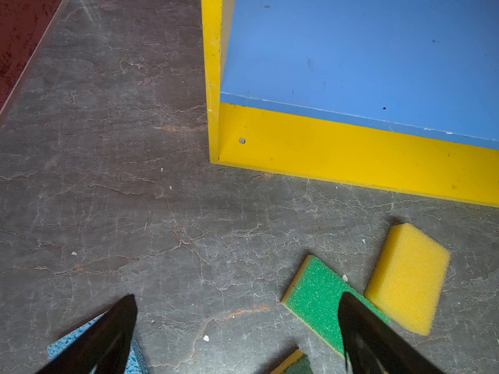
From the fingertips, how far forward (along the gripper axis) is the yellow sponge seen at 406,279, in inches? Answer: 4.9 in
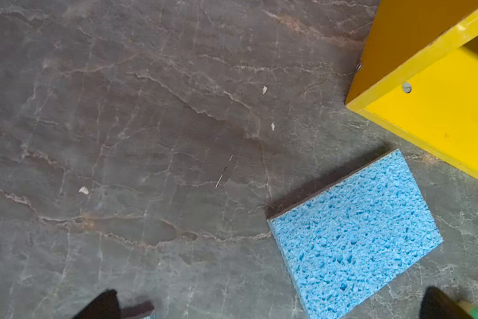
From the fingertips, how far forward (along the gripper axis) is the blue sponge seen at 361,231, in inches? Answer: 4.2 in
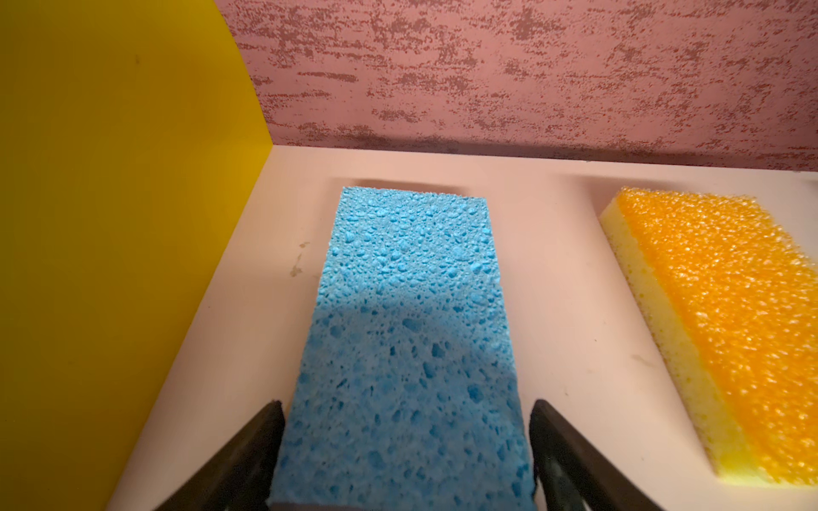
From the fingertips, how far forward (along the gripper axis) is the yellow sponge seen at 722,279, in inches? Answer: 1.5 in
